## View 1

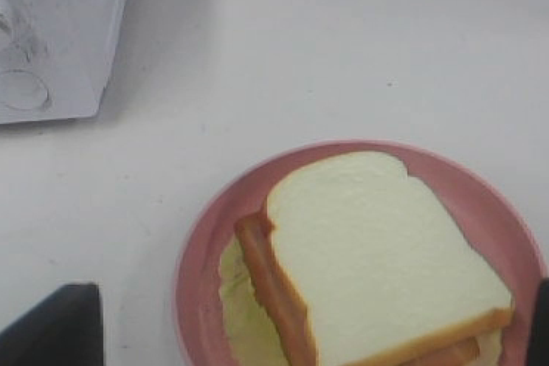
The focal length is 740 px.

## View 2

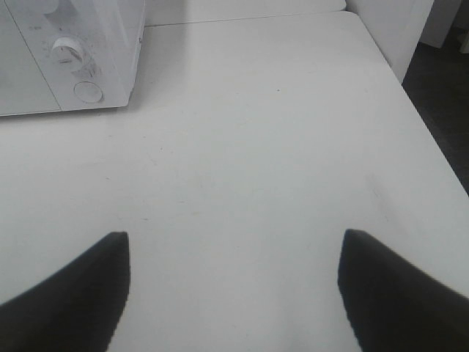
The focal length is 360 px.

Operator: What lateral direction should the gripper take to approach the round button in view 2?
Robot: Left.
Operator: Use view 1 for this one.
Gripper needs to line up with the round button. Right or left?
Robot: Left.
